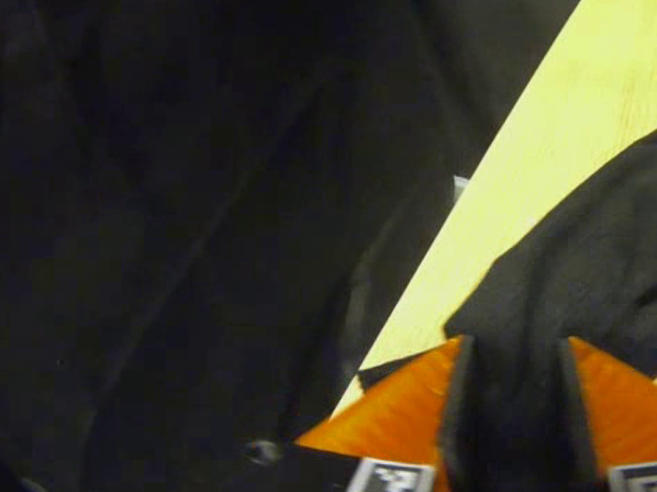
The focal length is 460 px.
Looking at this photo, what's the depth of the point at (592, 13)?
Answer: approx. 270 millimetres
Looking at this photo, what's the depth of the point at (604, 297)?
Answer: approx. 133 millimetres
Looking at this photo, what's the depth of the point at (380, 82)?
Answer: approx. 664 millimetres
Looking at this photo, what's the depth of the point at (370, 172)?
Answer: approx. 707 millimetres
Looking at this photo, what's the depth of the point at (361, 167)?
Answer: approx. 687 millimetres
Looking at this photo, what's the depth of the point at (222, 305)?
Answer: approx. 512 millimetres
